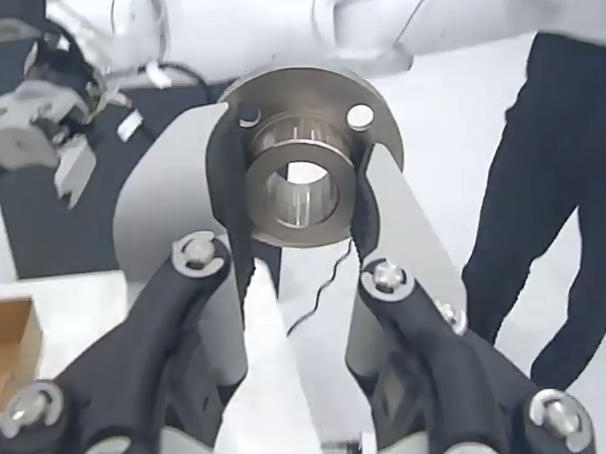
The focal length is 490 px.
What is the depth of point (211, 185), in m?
0.104
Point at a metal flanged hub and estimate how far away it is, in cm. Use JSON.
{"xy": [312, 124], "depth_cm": 12.6}
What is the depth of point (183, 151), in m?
0.108
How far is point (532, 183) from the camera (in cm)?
93.6
